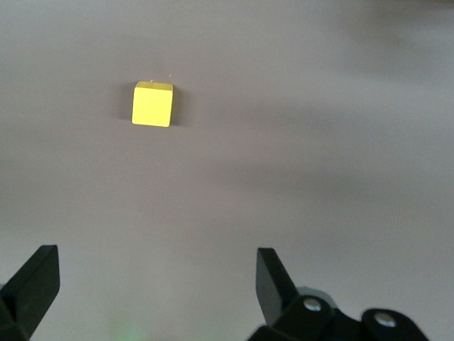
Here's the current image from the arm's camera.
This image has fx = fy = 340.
Input: Does the hand's line of travel pass the yellow block at a distance of 3.2 centimeters or less? Answer yes or no.
Output: no
Input: How much further along its pointing direction must the tool tip go to reach the level of the yellow block? Report lengths in cm. Answer in a sentence.
Output: The forward distance from the fingertips along the approach axis to the yellow block is 28.0 centimeters.
